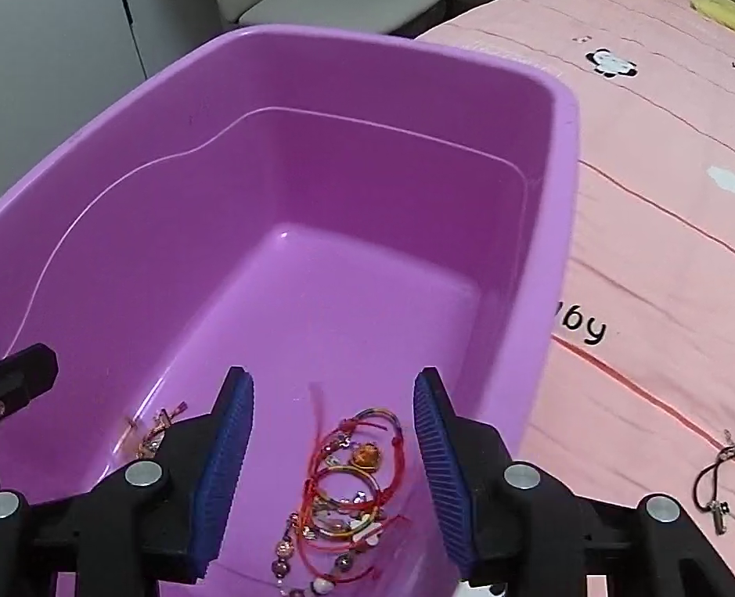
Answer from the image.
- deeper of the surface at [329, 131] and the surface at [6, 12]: the surface at [6, 12]
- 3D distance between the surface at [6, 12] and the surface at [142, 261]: 93.4 cm
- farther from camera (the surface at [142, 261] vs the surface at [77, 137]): the surface at [142, 261]
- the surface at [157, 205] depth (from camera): 29.1 cm
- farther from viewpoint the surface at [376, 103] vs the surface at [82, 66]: the surface at [82, 66]
